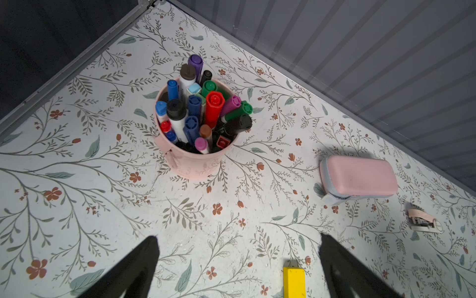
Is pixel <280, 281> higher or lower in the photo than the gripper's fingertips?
Lower
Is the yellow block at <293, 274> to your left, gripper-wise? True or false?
False
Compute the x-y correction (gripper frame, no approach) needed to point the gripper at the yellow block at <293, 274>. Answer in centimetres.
right by 8.2, then down by 17.8
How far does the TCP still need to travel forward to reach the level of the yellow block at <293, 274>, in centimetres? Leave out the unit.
7.9
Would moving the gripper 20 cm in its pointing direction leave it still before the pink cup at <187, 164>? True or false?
False
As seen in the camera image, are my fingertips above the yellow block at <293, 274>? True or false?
True
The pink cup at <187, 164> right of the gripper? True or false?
False
